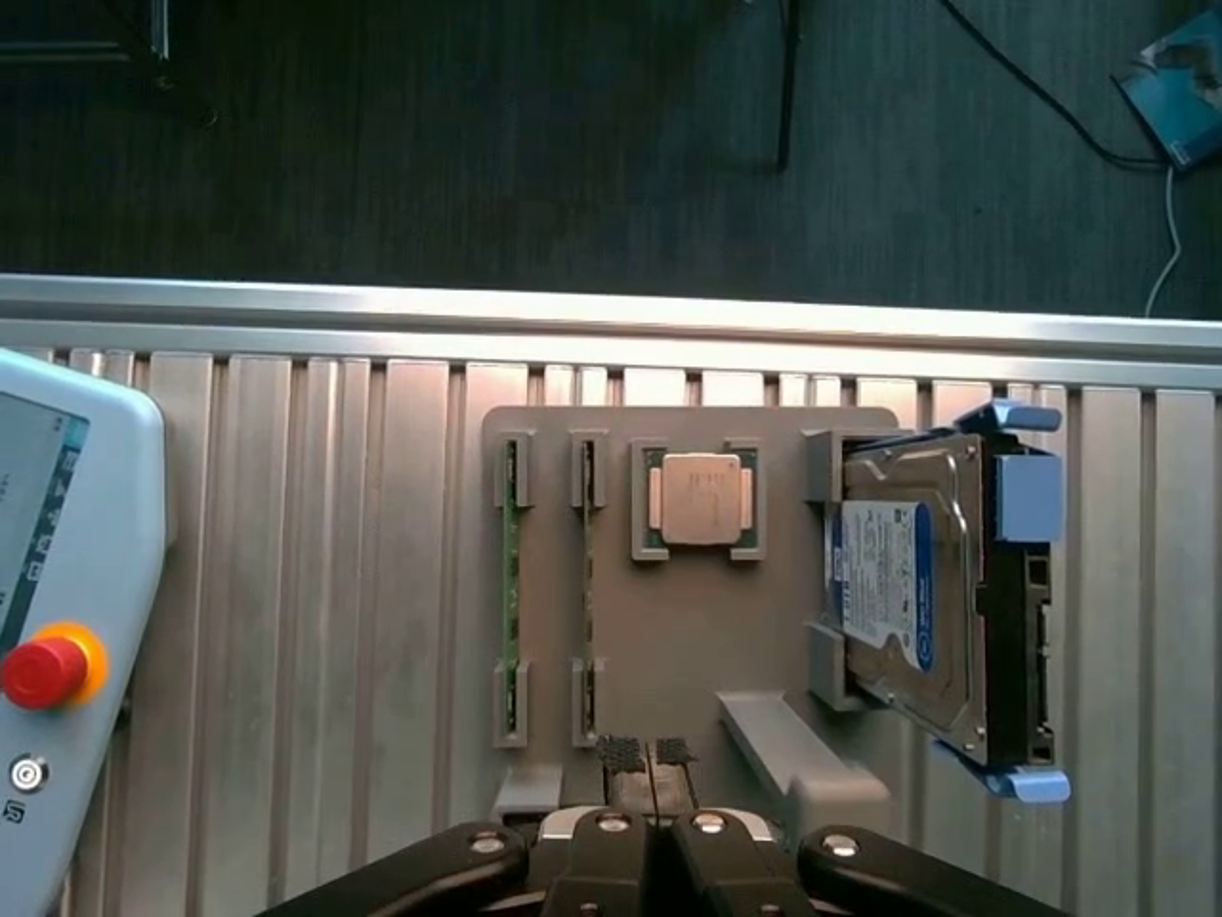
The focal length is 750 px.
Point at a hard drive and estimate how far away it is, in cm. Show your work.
Pixel: (940, 526)
Edges: (938, 739), (945, 431)
Span in the image = √((945 − 938)² + (739 − 431)²) = 308 px
Real span ≈ 10.4 cm
Distance = focal length × real span ÷ span in the image = 750 × 10.4 ÷ 308 = 25.3 cm
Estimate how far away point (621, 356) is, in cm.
38.5
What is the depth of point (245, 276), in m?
1.21
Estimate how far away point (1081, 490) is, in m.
0.39
